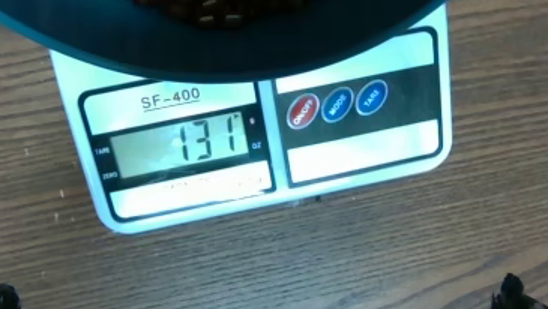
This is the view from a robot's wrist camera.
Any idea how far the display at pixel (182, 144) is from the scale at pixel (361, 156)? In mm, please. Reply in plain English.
From the display at pixel (182, 144) to the scale at pixel (361, 156) it is 74 millimeters.
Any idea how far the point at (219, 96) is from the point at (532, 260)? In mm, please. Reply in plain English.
From the point at (219, 96) to the point at (532, 260) it is 177 millimeters.
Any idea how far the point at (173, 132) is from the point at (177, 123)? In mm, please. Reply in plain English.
From the point at (173, 132) to the point at (177, 123) it is 4 millimeters.
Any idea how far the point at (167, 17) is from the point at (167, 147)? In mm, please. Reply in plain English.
From the point at (167, 17) to the point at (167, 147) it is 60 millimeters.
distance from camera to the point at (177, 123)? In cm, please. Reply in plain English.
From where the picture was taken, the point at (177, 123) is about 19.0 centimeters away.
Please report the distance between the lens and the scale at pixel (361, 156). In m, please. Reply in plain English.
Measured from the camera, the scale at pixel (361, 156) is 0.206 meters away.
